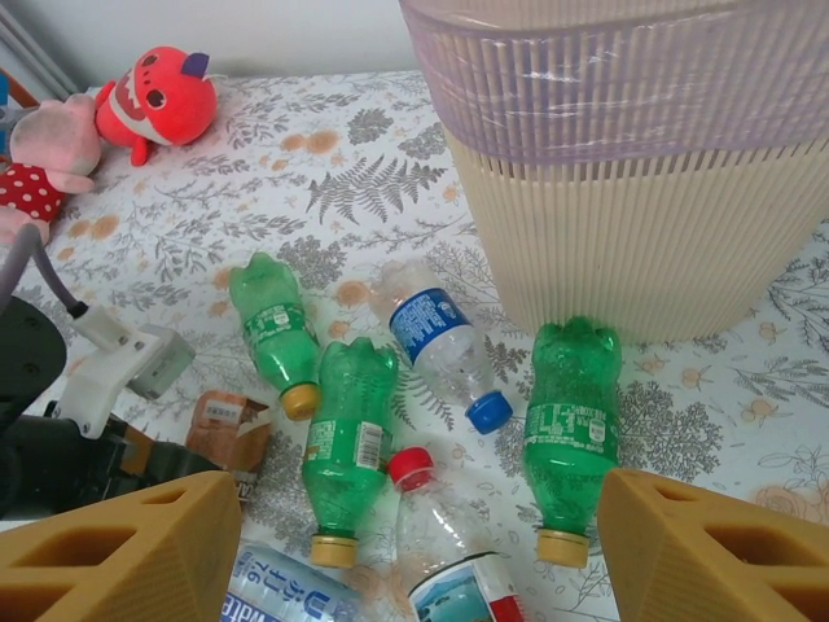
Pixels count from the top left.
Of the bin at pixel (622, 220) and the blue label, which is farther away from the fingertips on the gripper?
The blue label.
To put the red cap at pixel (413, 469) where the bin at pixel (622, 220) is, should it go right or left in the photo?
Right.
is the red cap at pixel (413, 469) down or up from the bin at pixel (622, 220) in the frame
Down.
